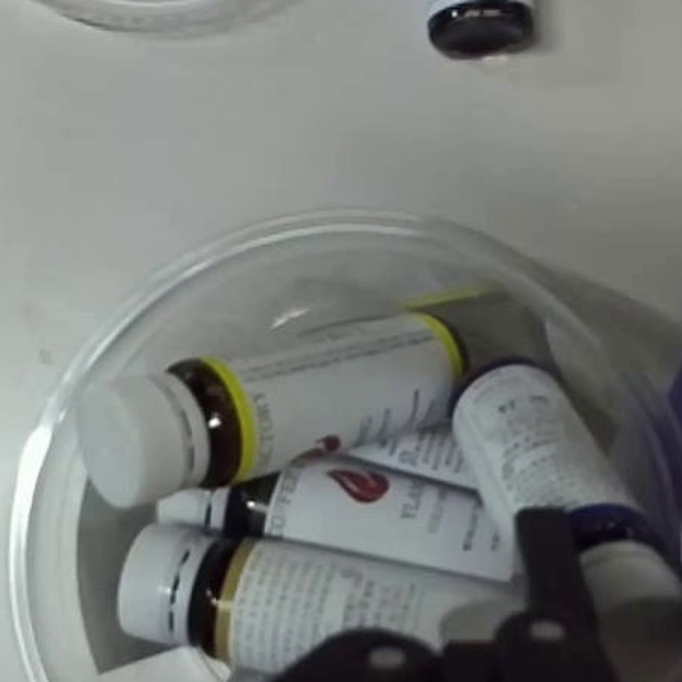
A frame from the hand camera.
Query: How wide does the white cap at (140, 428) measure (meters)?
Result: 0.02 m.
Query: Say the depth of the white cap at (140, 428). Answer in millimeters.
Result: 181 mm.
